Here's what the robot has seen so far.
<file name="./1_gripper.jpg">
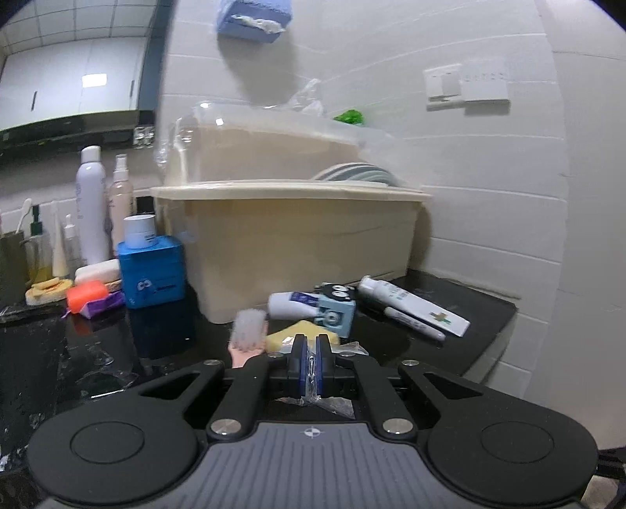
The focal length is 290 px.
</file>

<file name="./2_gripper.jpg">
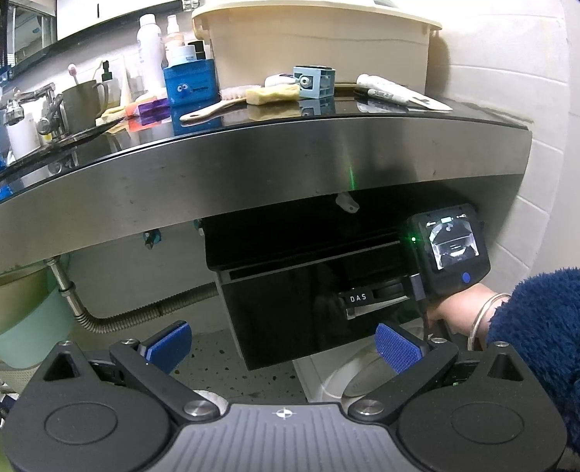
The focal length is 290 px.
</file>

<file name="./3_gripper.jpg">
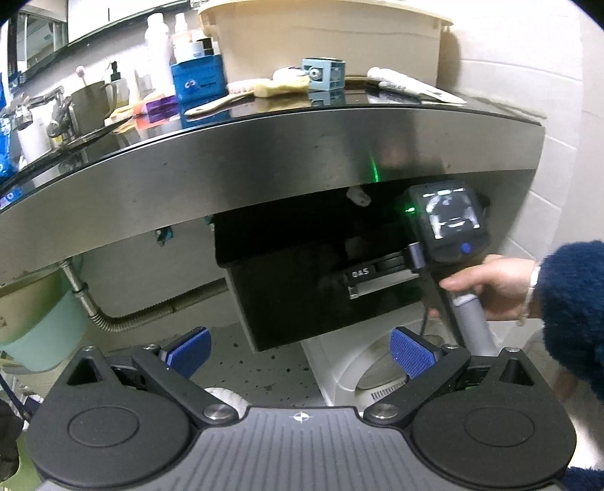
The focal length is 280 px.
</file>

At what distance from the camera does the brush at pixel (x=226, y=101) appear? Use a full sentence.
The distance between the lens and the brush at pixel (x=226, y=101) is 256 millimeters.
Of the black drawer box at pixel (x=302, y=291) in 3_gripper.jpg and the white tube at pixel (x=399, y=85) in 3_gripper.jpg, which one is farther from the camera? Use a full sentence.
Comparing the white tube at pixel (x=399, y=85) in 3_gripper.jpg with the black drawer box at pixel (x=302, y=291) in 3_gripper.jpg, the object at greater depth is the black drawer box.
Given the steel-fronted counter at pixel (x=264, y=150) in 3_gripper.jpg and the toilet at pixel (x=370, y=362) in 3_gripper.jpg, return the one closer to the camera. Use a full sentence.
Of the two, the steel-fronted counter at pixel (x=264, y=150) in 3_gripper.jpg and the toilet at pixel (x=370, y=362) in 3_gripper.jpg, the one nearest the camera is the steel-fronted counter.
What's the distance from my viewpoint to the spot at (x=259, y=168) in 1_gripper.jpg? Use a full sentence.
The range from the camera to the spot at (x=259, y=168) in 1_gripper.jpg is 353 millimeters.
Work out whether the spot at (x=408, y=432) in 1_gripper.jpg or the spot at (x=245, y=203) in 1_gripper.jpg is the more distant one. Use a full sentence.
Out of the spot at (x=408, y=432) in 1_gripper.jpg and the spot at (x=245, y=203) in 1_gripper.jpg, the one further from the camera is the spot at (x=245, y=203) in 1_gripper.jpg.
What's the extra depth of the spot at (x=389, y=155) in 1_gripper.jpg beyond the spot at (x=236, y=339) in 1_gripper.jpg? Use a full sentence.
The range offset of the spot at (x=389, y=155) in 1_gripper.jpg beyond the spot at (x=236, y=339) in 1_gripper.jpg is 310 millimeters.
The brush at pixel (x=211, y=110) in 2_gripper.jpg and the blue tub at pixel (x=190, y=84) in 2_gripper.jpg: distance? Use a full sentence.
In the real scene, the brush at pixel (x=211, y=110) in 2_gripper.jpg and the blue tub at pixel (x=190, y=84) in 2_gripper.jpg are separated by 222 millimeters, point to point.
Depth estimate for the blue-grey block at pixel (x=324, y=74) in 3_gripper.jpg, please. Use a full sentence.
The blue-grey block at pixel (x=324, y=74) in 3_gripper.jpg has a depth from the camera of 279 millimeters.
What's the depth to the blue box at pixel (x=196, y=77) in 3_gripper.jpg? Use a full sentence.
The scene depth at the blue box at pixel (x=196, y=77) in 3_gripper.jpg is 379 millimeters.
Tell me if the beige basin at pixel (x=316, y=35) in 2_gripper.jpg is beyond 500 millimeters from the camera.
No.
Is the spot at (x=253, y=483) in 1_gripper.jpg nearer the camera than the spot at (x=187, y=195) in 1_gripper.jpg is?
Yes.
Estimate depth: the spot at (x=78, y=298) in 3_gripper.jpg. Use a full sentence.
The spot at (x=78, y=298) in 3_gripper.jpg appears at a camera distance of 461 millimeters.
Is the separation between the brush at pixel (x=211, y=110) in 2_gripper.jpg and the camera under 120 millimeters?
No.
